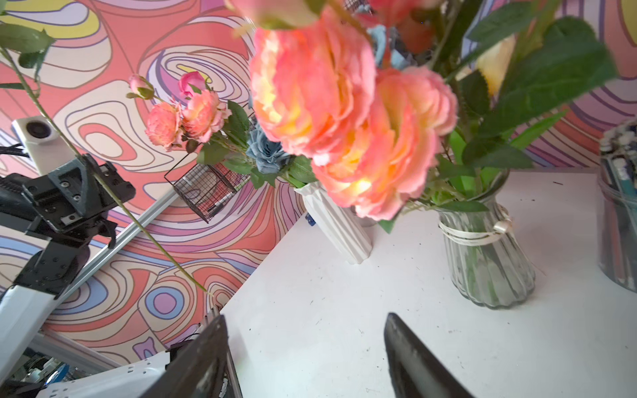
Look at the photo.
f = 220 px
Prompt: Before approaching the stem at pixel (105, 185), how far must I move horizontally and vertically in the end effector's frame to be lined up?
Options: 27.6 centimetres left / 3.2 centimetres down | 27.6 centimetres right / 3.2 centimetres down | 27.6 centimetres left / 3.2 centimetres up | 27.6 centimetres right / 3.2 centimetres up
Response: 27.6 centimetres left / 3.2 centimetres down

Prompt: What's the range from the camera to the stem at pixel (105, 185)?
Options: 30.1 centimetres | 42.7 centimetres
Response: 30.1 centimetres

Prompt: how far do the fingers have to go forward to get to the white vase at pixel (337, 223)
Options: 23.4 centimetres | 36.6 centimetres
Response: 36.6 centimetres

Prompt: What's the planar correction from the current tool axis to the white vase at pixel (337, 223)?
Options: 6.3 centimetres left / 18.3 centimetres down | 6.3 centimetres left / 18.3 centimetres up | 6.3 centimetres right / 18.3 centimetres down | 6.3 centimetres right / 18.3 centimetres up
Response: 6.3 centimetres right / 18.3 centimetres down

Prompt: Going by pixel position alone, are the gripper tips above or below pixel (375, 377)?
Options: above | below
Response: above

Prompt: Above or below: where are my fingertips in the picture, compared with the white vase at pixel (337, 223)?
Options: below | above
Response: below

